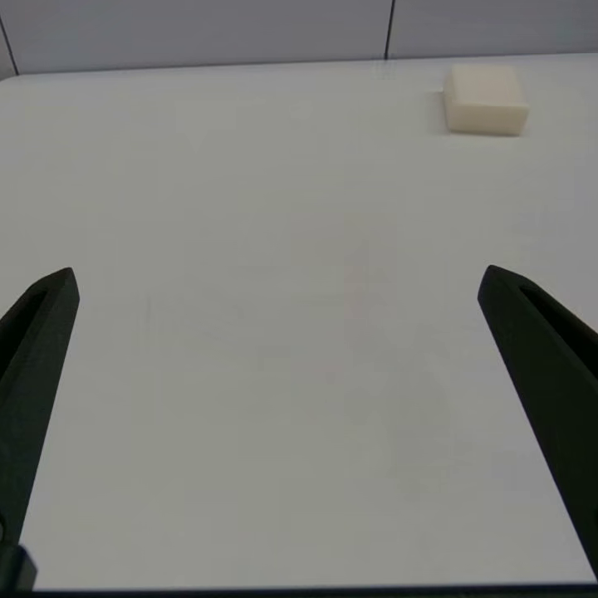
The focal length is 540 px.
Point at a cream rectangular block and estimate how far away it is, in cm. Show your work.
Position in the image: (484, 100)
Endpoints: (443, 100), (525, 100)
Apparent span = 525 - 443 = 82 px
Actual span ~ 6.4 cm
Distance from the camera = focal length * actual span / apparent span = 540 * 6.4 / 82 = 42.1 cm
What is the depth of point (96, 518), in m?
0.232
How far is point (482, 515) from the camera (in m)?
0.224
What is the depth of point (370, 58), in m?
0.573
